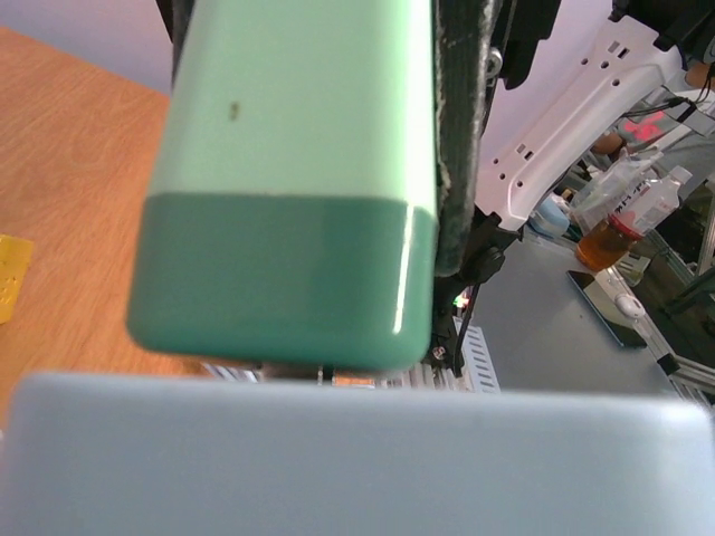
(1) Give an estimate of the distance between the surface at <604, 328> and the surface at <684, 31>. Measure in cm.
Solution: 50.1 centimeters
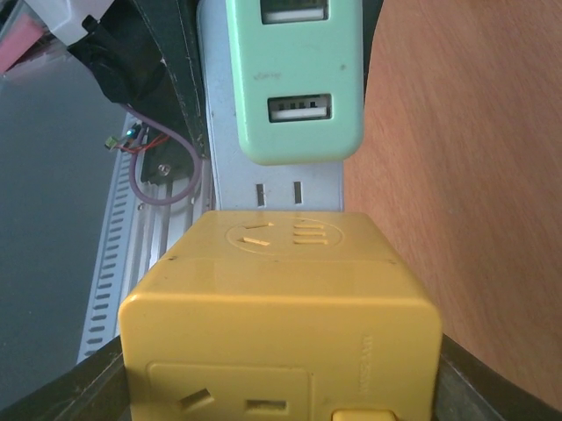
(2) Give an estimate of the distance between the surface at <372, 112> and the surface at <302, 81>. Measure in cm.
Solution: 29.0 centimeters
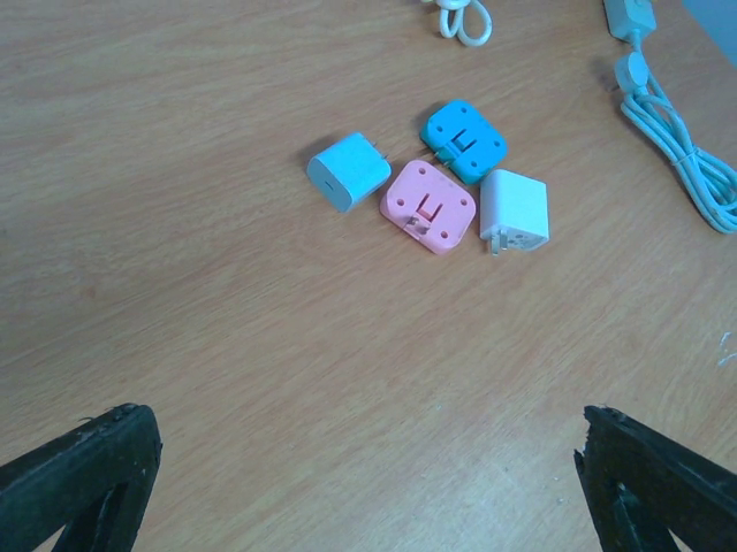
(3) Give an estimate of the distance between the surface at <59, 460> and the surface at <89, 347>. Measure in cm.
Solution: 21.0 centimeters
